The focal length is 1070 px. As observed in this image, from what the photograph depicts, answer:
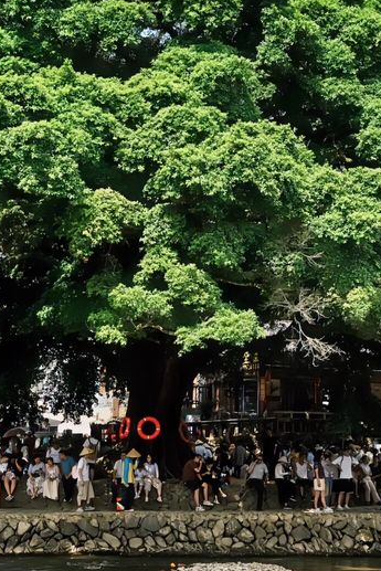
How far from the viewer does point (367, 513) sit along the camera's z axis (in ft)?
80.6

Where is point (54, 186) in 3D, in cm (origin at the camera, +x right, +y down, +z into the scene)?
(-261, -192, 2076)

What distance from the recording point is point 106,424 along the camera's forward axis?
49.6m

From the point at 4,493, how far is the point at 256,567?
7.76 metres

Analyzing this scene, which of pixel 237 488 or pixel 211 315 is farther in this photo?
pixel 237 488

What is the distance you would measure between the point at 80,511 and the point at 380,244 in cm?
863

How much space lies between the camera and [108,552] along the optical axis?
22.6 metres

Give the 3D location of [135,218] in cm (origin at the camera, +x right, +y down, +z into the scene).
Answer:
(-112, -137, 2183)

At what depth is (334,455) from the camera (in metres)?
27.0

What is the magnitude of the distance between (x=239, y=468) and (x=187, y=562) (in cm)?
888

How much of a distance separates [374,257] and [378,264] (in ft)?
0.54

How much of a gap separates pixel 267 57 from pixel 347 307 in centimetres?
577

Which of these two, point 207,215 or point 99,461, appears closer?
point 207,215

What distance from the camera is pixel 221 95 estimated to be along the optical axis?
872 inches

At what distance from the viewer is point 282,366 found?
3092 centimetres

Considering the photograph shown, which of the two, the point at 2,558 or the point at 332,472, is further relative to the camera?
the point at 332,472

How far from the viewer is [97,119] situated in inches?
859

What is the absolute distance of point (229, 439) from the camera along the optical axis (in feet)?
126

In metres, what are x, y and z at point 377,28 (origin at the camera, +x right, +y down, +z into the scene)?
(4.25, -5.87, 24.11)

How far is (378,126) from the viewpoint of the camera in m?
23.4

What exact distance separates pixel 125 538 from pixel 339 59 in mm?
11527
